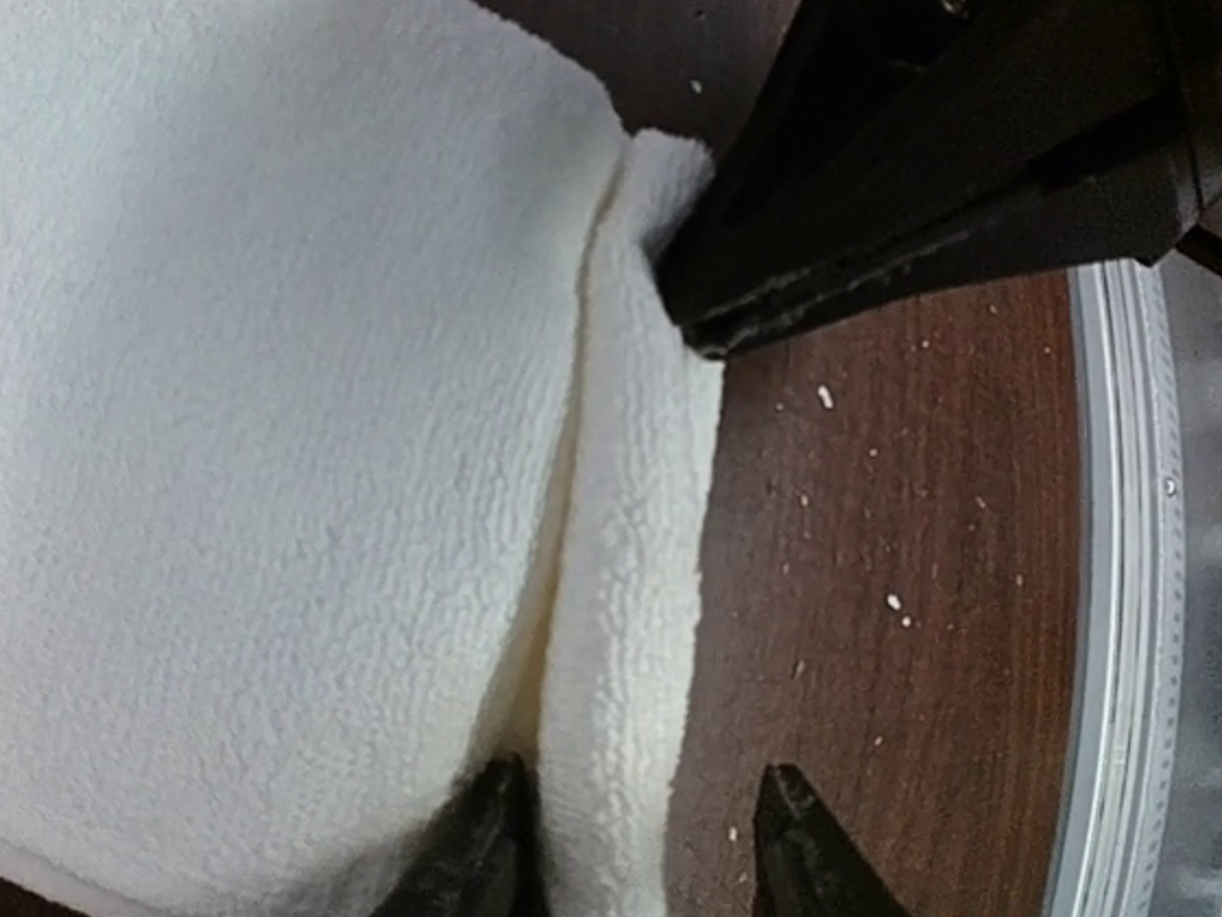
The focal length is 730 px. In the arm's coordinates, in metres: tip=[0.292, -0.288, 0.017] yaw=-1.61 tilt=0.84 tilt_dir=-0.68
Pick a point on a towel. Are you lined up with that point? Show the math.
Towel: at (317, 413)
Where the gripper would land if lowered vertically: (642, 799)
Error right in the image: about -0.045 m
Error up in the image: about 0.049 m
Image right, in the arm's axes = (cos(yaw), sin(yaw)) = (cos(-1.61), sin(-1.61)) = (-0.039, -0.999)
Image up, in the arm's axes = (-sin(yaw), cos(yaw)) = (0.999, -0.039)
Move = error right * image right + error up * image up = -0.045 * (-0.039, -0.999) + 0.049 * (0.999, -0.039) = (0.051, 0.043) m
Target = tip + move = (0.292, -0.288) + (0.051, 0.043) = (0.343, -0.245) m
Distance to move = sqrt(0.051^2 + 0.043^2) = 0.067 m
Lined up (within 0.02 m)? 0.067 >= 0.02, so no
